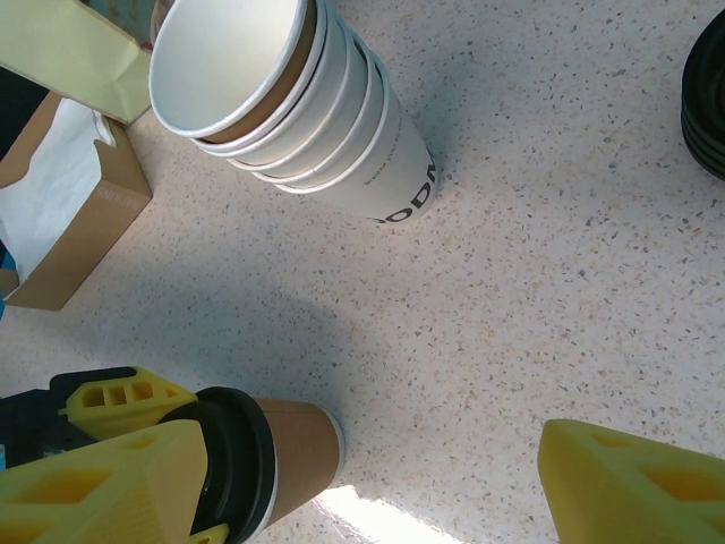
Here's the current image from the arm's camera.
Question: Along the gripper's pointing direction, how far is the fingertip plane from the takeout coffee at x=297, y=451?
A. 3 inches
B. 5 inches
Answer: B. 5 inches

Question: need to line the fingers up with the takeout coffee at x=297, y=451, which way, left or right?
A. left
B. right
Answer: A. left

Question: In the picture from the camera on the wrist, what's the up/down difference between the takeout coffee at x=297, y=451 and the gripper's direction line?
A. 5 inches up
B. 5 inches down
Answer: B. 5 inches down

